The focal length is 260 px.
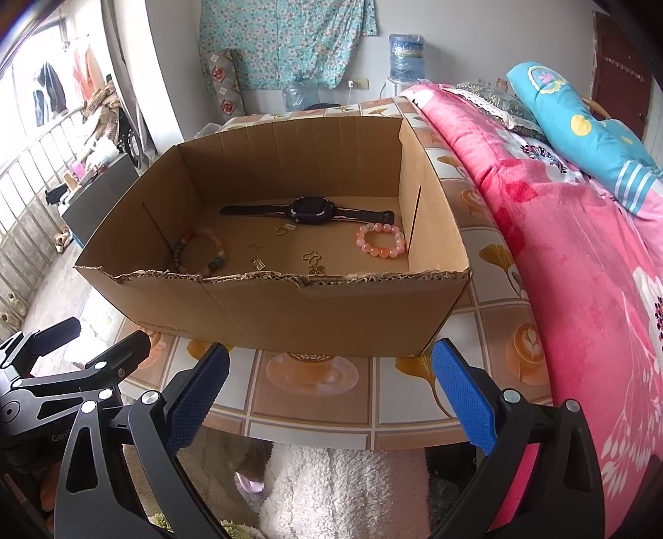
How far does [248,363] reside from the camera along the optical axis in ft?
0.664

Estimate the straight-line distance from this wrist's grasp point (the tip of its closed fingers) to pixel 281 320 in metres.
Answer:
0.038

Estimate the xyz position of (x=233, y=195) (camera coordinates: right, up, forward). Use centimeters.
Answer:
(-13.7, 11.3, 33.7)

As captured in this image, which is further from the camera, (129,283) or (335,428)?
(335,428)

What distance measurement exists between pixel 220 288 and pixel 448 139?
500mm

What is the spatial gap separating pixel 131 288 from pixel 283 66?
2.057 metres

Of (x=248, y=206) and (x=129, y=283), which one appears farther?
(x=248, y=206)

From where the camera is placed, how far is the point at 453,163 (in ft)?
1.125

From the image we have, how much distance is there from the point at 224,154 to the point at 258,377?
0.271 m

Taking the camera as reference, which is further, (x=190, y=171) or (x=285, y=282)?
(x=190, y=171)

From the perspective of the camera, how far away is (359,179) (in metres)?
0.305

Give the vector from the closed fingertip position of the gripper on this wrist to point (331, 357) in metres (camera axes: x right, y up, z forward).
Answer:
(0.001, -0.032, 0.072)

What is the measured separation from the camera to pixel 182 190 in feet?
0.981

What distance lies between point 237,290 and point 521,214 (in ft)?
1.077

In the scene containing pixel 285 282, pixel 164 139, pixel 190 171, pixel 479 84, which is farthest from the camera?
pixel 164 139

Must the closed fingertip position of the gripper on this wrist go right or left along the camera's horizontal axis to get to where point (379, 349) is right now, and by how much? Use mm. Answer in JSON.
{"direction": "right", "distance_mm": 37}

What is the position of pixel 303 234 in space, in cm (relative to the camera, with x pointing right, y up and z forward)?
(-2.9, 4.5, 28.9)

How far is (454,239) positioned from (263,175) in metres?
0.266

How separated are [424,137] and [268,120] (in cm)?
44.9

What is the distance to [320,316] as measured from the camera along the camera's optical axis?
14.2 centimetres

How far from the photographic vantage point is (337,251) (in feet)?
0.883

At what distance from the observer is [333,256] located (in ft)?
0.869

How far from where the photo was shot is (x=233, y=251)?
0.283m

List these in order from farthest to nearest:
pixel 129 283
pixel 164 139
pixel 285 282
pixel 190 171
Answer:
pixel 164 139, pixel 190 171, pixel 129 283, pixel 285 282

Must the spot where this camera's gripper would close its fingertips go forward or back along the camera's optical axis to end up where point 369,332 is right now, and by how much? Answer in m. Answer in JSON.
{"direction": "forward", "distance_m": 0.026}

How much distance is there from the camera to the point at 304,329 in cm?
15.9

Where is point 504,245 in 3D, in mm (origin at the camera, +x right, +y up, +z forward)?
(201, 33, 240)
